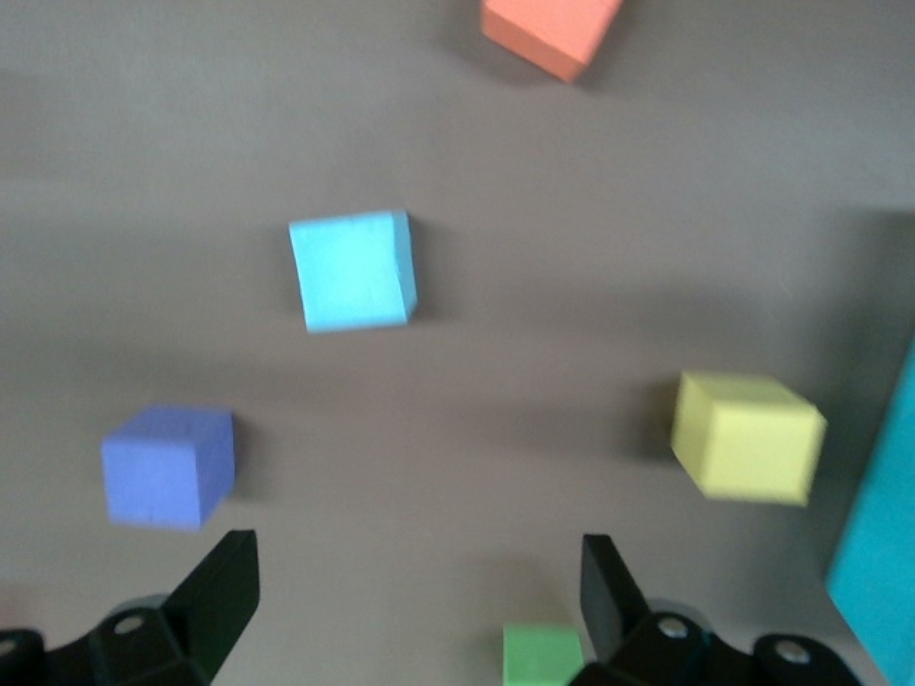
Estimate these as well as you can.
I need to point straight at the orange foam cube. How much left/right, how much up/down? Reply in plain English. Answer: 6.3 cm right and 20.7 cm up to line up with the orange foam cube.
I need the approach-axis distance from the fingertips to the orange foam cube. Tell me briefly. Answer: Around 14.9 cm forward.
